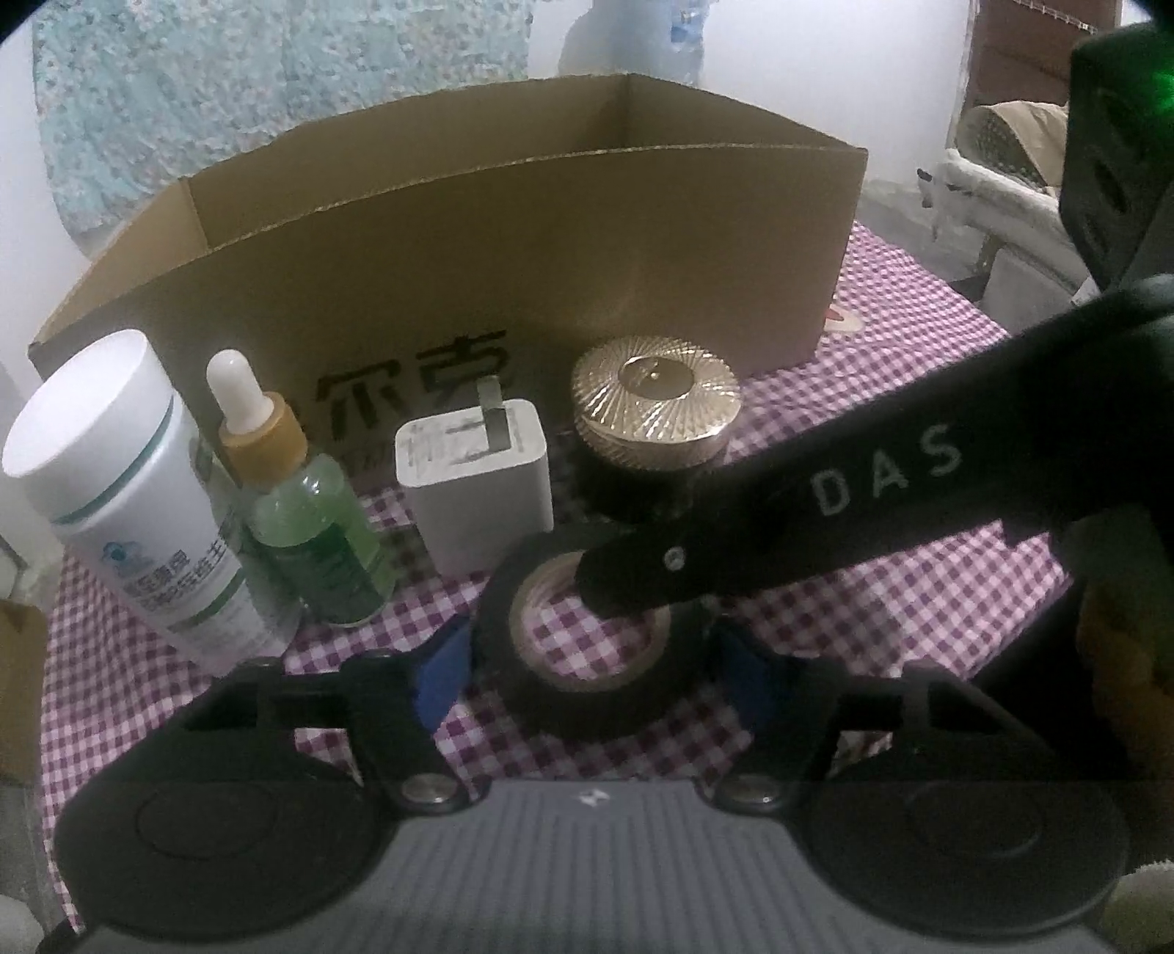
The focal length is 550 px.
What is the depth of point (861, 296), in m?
0.31
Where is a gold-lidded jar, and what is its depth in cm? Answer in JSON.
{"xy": [653, 411], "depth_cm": 17.2}
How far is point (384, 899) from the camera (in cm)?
4.2
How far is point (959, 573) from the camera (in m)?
0.18
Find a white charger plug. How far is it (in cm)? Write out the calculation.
Location: (477, 484)
Opposite edges: (409, 509), (547, 445)
Apparent size = sqrt((547 - 409)^2 + (509 - 445)^2) = 152 px
Real size: about 4.4 cm
Depth = focal length * real size / apparent size = 550 * 4.4 / 152 = 15.9 cm
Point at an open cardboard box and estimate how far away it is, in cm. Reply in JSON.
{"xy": [513, 249], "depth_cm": 16.0}
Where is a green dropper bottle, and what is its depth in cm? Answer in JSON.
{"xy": [308, 521], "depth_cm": 13.4}
